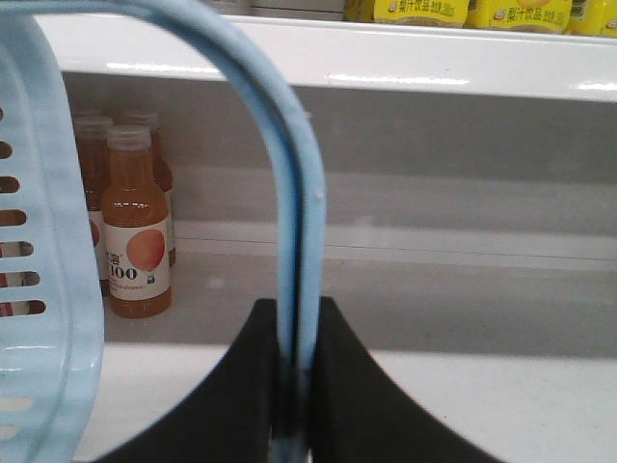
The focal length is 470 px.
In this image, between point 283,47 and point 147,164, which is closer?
point 283,47

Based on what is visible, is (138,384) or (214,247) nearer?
(138,384)

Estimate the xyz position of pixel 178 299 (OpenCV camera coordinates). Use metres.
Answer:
(-0.127, 0.096, 0.512)

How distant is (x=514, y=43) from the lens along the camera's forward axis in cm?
24.1

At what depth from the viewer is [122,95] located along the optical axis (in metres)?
0.54

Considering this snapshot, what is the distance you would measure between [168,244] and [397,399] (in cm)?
45.0

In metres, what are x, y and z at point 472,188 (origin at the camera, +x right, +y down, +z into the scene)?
(0.230, -0.029, 0.623)

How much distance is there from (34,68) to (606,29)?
0.36 metres

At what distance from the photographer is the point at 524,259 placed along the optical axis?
643 mm

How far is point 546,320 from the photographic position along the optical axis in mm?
523

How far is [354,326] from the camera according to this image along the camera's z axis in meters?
0.48

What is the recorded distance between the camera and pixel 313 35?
0.25 meters

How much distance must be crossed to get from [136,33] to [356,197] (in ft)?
1.43

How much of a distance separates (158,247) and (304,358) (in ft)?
1.32

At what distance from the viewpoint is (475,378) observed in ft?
1.41

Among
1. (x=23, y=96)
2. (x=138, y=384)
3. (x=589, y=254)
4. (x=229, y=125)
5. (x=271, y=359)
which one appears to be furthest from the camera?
(x=589, y=254)

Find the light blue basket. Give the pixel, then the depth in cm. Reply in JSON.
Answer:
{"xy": [43, 261], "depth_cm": 22.4}

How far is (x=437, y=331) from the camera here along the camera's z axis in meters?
0.49
